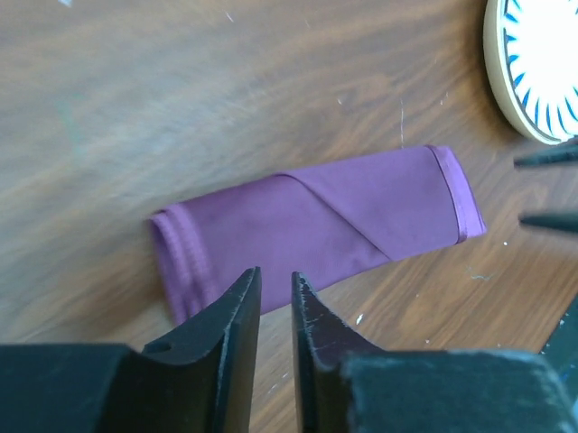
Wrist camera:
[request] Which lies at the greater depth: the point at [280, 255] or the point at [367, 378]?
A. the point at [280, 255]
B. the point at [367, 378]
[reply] A.
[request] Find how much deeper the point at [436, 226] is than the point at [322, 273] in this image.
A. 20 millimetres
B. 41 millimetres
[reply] B.
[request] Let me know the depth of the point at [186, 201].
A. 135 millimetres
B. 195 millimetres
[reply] B.
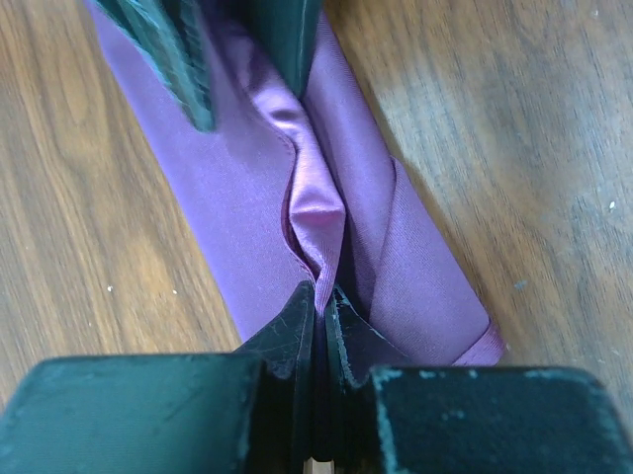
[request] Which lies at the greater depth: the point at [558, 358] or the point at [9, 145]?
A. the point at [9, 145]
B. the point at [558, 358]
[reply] A.
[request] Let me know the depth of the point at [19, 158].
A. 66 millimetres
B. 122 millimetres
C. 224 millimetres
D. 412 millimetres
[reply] C.
